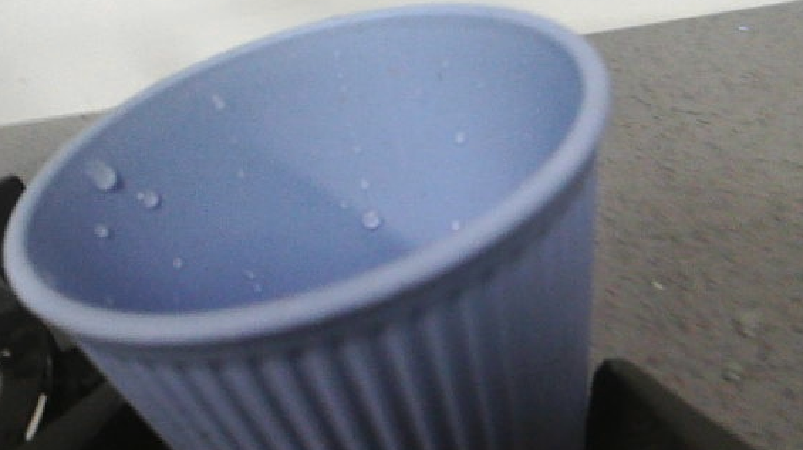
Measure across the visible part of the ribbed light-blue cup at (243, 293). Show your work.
Actual span: about 6.0 cm
Endpoints: (17, 293), (590, 293)
Span in the image = 590 - 17 = 573 px
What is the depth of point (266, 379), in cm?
6.1
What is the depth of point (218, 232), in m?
0.111
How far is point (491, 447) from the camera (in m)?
0.075
